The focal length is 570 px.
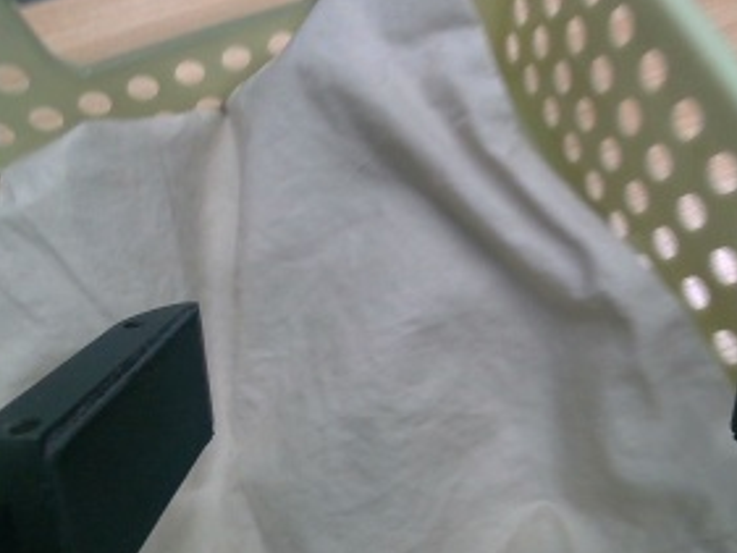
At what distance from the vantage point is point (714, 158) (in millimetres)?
115

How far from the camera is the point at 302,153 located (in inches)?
6.46

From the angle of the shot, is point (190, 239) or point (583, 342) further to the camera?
point (190, 239)

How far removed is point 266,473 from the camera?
0.15 meters

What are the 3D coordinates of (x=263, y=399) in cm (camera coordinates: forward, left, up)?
(15.7, 2.8, -3.4)

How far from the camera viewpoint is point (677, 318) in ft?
0.41

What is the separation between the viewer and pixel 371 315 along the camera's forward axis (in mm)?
153

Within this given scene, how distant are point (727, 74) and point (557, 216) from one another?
46 mm

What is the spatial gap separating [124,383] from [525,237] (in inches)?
3.95

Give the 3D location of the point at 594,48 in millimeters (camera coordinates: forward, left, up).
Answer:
(147, -60, 61)

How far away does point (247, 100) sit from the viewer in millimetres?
177

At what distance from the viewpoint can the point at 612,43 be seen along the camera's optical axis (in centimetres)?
13.9

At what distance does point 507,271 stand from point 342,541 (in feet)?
0.26

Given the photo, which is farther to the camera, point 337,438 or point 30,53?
point 30,53

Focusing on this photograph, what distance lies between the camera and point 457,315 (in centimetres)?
14.8

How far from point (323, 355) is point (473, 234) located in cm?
5.1

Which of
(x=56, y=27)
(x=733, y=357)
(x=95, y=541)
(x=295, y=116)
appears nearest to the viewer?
(x=95, y=541)

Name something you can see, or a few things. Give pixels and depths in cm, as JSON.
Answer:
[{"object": "cream cloth", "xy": [392, 318], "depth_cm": 15.2}]
